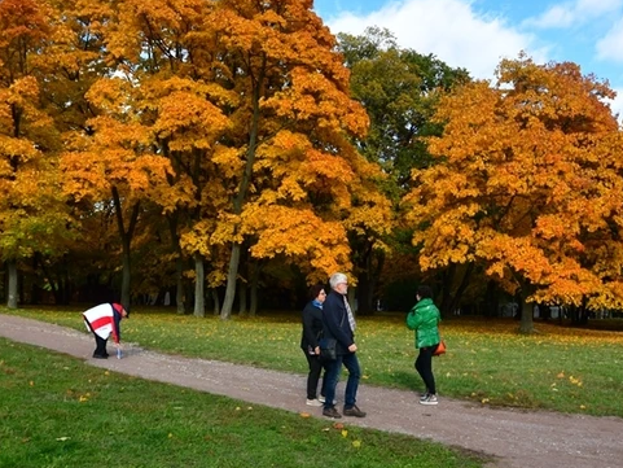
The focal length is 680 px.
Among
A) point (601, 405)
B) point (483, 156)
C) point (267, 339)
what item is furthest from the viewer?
point (483, 156)

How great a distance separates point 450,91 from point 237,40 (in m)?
15.6

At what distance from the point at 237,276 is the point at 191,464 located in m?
28.7

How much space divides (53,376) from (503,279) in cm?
2274

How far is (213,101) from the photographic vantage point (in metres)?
30.6

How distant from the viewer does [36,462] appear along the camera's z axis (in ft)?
21.0

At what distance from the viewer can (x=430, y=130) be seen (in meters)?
37.1

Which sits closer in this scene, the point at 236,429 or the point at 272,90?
the point at 236,429

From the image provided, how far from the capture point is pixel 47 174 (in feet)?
96.2

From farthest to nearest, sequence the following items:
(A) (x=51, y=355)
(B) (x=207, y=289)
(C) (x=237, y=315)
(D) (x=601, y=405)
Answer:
(B) (x=207, y=289), (C) (x=237, y=315), (A) (x=51, y=355), (D) (x=601, y=405)

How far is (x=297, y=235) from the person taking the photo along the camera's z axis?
26817 millimetres

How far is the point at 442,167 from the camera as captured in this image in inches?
1120

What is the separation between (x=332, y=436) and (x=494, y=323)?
3293 centimetres

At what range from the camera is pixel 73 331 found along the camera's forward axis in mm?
20741

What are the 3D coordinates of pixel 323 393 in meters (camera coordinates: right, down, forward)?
(0.18, 2.50, 10.68)

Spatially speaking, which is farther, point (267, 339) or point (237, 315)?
point (237, 315)

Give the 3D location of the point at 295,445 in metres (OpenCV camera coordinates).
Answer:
(-0.17, 2.33, 7.51)

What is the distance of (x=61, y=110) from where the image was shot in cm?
3424

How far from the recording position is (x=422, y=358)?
36.0ft

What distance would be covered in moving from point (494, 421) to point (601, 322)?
49.9 meters

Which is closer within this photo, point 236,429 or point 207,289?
point 236,429

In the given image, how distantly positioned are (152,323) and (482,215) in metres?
14.9

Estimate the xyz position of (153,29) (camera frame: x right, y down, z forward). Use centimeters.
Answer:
(-694, -900, 2993)
